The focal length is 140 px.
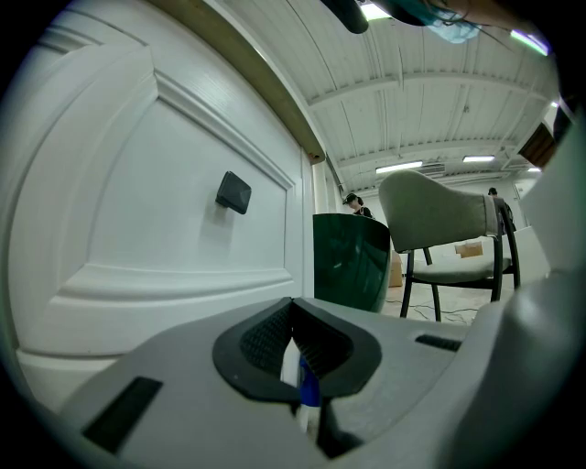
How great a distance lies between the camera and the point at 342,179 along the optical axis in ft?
12.404

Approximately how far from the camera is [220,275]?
0.340ft

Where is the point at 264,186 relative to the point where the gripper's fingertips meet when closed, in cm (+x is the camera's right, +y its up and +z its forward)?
(-4.4, 11.2, 6.1)

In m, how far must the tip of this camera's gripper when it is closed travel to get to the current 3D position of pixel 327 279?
0.533

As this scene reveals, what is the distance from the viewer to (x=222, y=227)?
0.115 m

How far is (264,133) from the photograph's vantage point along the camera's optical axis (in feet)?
0.562

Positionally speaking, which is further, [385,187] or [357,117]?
[357,117]

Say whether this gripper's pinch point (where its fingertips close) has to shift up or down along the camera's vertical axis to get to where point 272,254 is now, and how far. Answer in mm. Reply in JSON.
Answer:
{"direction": "up", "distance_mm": 25}

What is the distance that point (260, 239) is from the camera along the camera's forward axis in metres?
0.156

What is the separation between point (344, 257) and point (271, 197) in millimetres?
494

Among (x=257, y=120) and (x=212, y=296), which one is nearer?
(x=212, y=296)

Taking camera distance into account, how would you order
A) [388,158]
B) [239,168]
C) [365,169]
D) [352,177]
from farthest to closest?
[352,177]
[365,169]
[388,158]
[239,168]

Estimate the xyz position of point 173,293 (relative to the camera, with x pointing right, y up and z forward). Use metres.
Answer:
(-0.076, -0.039, 0.067)

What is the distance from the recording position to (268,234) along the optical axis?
170 mm

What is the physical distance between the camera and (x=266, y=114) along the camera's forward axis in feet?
0.602

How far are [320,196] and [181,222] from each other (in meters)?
2.815

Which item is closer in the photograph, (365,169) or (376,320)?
(376,320)

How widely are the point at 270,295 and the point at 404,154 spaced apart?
4.068 m

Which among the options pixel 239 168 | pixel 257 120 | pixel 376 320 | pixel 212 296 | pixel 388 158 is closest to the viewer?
pixel 376 320

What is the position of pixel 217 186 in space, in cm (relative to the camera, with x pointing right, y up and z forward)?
(-6.7, 4.1, 11.2)

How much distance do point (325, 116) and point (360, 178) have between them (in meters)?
2.303

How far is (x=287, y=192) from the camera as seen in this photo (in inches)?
8.50

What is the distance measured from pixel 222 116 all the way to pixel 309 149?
25.0 centimetres

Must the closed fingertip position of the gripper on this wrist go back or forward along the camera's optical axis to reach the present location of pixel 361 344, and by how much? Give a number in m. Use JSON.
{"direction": "back", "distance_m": 0.064}

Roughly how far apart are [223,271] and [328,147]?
3.376m

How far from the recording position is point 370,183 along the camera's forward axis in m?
3.958

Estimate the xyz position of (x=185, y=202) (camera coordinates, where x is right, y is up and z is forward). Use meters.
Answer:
(-0.079, 0.022, 0.086)
